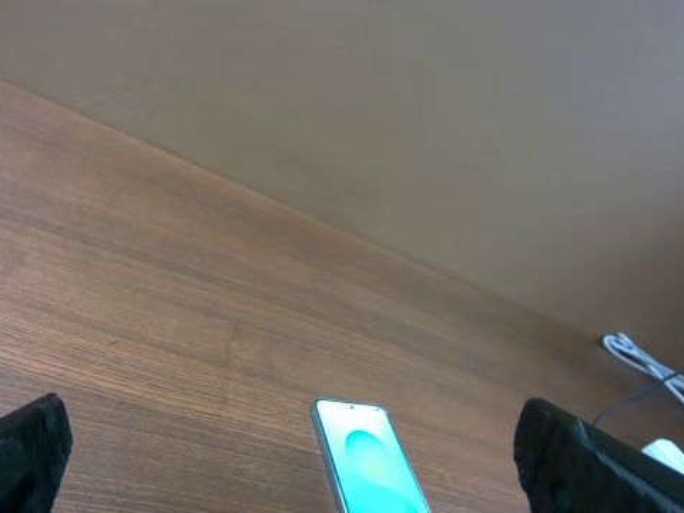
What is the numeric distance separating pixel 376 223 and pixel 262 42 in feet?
0.943

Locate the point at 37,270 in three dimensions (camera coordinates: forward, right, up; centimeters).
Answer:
(30.8, -21.7, -1.0)

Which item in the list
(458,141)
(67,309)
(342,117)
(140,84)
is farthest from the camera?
(458,141)

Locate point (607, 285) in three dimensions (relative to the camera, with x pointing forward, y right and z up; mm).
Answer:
(815, 444, -49)

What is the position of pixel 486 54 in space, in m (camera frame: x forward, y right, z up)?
(0.571, 0.172, 0.243)

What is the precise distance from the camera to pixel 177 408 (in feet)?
0.935

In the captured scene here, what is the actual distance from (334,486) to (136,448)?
130 mm

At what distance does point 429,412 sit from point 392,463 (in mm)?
102

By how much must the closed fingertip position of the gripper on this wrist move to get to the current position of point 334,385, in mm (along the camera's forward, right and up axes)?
(292, 2, -74)

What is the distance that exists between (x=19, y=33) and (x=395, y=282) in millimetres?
528

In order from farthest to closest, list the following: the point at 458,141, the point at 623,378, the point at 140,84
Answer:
the point at 623,378
the point at 458,141
the point at 140,84

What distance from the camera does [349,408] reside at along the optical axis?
36.2cm

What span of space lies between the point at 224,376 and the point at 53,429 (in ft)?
0.826

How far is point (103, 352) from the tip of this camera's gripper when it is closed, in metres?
0.243

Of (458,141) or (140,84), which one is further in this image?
(458,141)

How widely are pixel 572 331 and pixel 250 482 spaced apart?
74.9cm

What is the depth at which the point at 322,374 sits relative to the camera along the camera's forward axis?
15.37 inches

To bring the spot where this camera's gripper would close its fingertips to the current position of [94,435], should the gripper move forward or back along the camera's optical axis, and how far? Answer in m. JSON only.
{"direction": "forward", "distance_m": 0.147}

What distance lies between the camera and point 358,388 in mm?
401

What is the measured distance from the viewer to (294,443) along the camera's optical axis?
315 mm

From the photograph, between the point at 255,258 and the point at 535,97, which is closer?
the point at 255,258

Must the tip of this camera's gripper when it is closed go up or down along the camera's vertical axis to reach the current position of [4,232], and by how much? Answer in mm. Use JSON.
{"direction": "up", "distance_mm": 52}

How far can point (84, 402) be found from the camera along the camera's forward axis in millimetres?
253

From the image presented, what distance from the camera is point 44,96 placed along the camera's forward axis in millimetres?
509

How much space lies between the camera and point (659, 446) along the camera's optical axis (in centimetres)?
59.0

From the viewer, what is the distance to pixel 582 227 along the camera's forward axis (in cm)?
73.9

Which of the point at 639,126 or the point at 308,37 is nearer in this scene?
the point at 308,37
